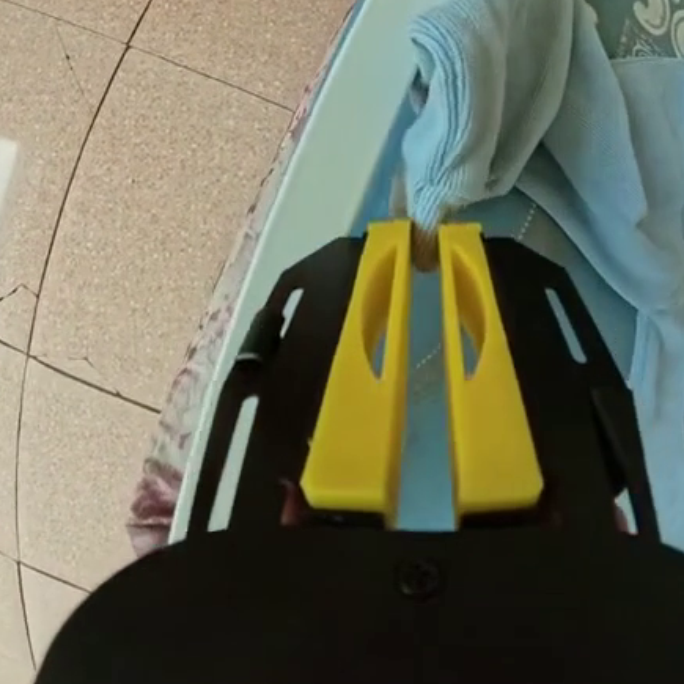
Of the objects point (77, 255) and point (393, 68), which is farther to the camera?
point (77, 255)

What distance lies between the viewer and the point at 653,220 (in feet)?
0.82

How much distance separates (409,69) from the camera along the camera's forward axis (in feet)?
0.40

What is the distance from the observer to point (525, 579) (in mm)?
51

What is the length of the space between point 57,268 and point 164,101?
34.6 cm

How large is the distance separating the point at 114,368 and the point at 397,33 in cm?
79.2

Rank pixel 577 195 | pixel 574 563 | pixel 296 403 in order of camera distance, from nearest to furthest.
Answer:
pixel 574 563, pixel 296 403, pixel 577 195

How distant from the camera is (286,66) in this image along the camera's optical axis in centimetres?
63.4

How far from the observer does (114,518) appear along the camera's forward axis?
0.86 m

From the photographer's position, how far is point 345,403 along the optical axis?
0.08 m

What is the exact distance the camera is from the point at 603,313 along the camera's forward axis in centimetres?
26.5

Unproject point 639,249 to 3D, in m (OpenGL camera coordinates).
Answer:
(0.178, 0.050, -0.222)

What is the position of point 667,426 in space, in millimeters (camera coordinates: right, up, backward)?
(268, -86, -309)

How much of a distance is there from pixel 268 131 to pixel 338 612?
28.58 inches

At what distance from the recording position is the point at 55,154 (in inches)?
26.30

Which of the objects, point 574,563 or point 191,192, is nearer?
point 574,563

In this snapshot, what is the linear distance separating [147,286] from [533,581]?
77.4 cm

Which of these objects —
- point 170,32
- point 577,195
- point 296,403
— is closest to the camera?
point 296,403

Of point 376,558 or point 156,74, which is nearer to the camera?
point 376,558

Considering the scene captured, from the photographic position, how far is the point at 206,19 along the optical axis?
1.946ft

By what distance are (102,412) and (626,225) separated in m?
0.87

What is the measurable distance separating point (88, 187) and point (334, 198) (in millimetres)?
715

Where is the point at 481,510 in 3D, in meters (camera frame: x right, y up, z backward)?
(0.021, -0.027, -0.065)
